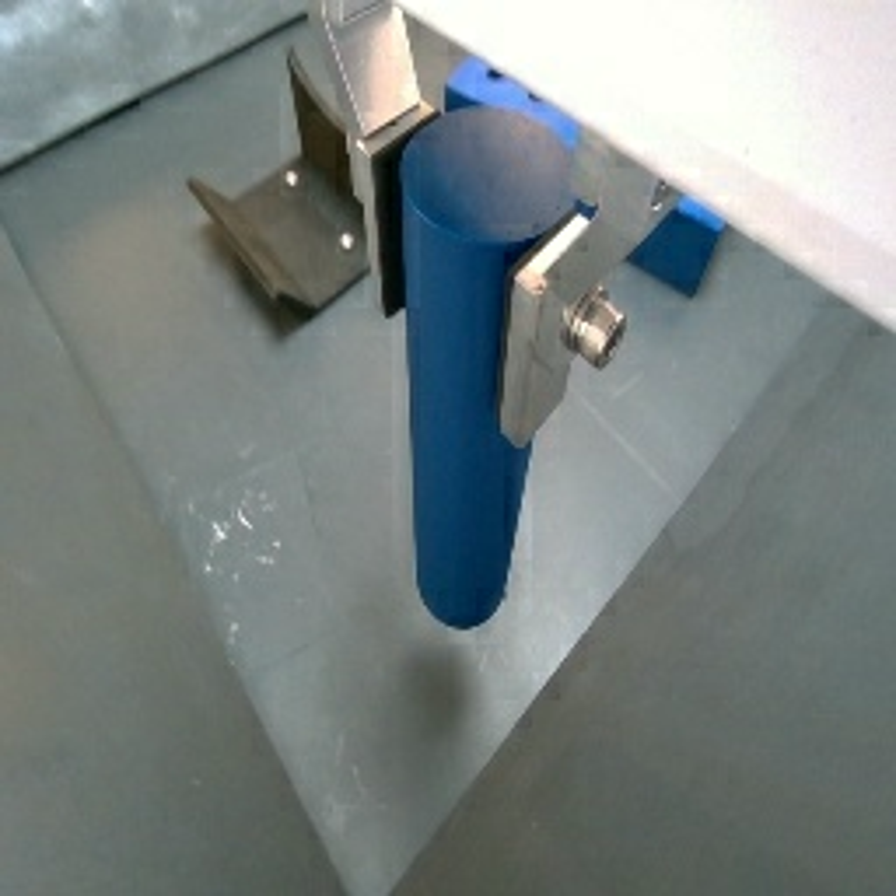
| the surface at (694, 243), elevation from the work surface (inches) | 1.4 |
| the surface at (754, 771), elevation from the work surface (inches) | 3.7 |
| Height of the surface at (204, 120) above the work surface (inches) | 0.0 |
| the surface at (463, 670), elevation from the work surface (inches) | 0.0 |
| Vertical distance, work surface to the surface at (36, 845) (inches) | 3.2 |
